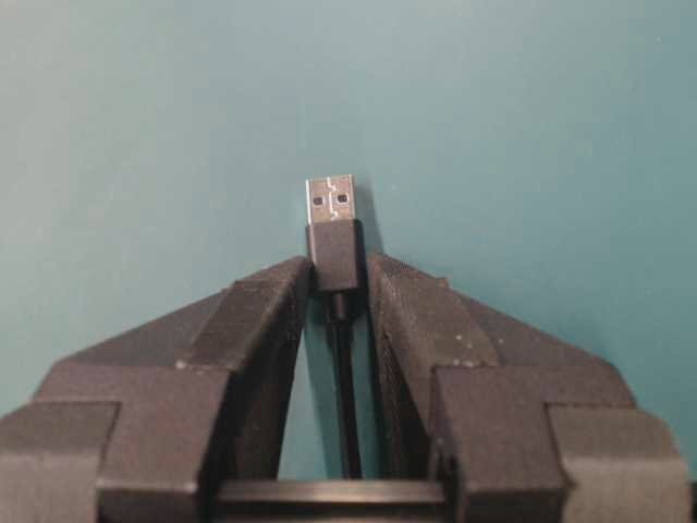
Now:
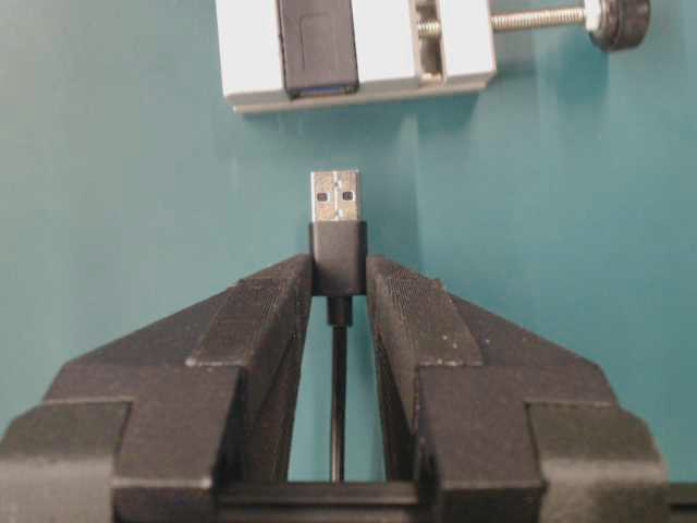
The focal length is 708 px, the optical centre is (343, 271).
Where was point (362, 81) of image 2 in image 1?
out of view
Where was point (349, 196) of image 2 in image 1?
moved
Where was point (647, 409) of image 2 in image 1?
out of view
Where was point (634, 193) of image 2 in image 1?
out of view
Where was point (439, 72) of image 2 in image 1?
out of view
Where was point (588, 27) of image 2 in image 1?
out of view
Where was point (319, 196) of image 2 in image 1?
moved
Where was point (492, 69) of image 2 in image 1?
out of view
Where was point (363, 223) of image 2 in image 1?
moved
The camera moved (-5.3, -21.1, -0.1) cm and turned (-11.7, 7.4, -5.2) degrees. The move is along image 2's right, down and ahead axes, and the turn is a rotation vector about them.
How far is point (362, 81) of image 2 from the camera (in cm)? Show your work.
Same point in image 1: out of view, so can't triangulate
Estimated depth ≈ 8.5 cm
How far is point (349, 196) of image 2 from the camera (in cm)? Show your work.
Same point in image 1: it moved, so can't triangulate
Estimated depth ≈ 10.1 cm
